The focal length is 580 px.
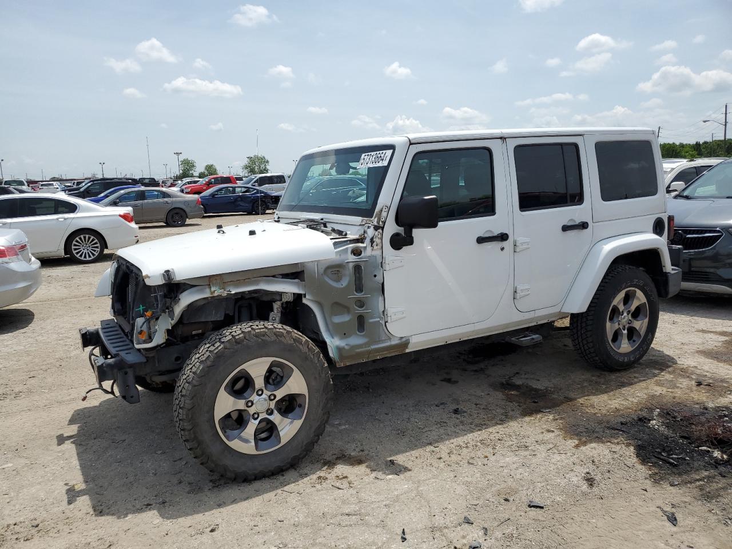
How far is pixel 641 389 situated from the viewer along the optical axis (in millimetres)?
4758

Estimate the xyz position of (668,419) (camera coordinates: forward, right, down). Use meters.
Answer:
(4.17, 2.19, 1.05)

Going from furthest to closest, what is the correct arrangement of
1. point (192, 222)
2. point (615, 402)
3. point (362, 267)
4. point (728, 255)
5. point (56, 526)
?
1. point (192, 222)
2. point (728, 255)
3. point (615, 402)
4. point (362, 267)
5. point (56, 526)

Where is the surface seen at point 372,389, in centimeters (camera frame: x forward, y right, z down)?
(492, 5, 98)

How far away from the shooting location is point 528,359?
561cm

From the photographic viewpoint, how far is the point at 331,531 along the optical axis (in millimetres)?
2971

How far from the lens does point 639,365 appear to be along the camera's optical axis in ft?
17.6

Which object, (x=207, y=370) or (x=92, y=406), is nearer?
(x=207, y=370)

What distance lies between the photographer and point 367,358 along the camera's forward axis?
3.89 metres

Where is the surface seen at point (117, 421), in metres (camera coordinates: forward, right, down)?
(4.43, -1.91, 1.13)

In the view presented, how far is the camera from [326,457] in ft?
12.4

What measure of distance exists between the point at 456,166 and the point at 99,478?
10.3 feet

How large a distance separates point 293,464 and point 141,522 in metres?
0.90

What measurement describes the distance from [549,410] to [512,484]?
3.87 feet

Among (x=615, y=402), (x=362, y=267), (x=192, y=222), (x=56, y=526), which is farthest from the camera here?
(x=192, y=222)

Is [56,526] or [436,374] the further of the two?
[436,374]

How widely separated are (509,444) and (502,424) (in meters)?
0.31

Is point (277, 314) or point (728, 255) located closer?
point (277, 314)

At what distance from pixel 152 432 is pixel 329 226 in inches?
78.1

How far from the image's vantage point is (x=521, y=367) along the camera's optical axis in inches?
212

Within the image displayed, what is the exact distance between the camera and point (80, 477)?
3.60 m

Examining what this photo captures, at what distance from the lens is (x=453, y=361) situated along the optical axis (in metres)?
5.58

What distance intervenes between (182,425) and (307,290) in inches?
43.0
